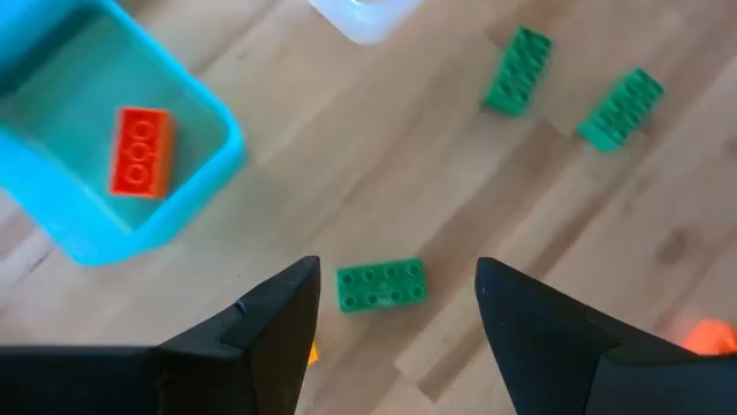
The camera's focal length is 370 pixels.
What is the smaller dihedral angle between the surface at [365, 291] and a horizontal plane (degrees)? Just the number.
2

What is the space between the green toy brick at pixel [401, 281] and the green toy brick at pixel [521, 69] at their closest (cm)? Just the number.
13.4

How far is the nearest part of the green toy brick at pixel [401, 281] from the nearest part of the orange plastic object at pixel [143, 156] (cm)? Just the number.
13.8

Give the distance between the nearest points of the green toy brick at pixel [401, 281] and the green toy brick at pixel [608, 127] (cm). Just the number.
16.8

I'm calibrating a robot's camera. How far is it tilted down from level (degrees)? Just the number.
84

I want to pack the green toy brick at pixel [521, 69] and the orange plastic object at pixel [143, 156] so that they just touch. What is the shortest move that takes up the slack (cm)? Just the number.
23.8

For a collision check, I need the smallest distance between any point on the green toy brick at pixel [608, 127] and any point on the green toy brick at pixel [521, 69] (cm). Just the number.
4.6

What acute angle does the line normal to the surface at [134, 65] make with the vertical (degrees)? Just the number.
1

